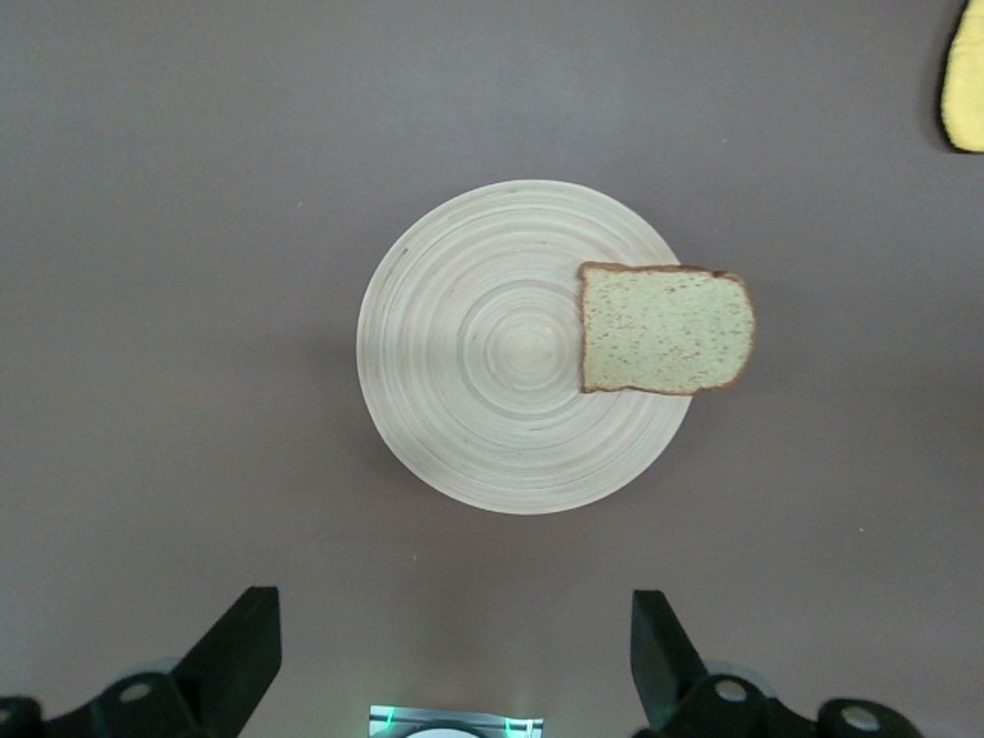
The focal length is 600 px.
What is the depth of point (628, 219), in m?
0.489
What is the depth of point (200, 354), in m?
0.555
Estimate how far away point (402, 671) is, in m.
0.649
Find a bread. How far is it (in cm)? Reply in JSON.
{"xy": [668, 329], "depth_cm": 49.9}
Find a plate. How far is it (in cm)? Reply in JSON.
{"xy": [469, 319], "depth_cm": 53.6}
